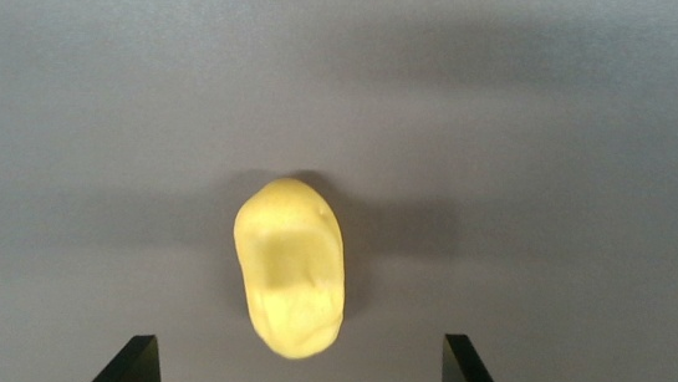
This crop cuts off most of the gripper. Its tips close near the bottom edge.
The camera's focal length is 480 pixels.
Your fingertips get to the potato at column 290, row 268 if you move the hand 9 mm left, 18 mm up and 62 mm forward.
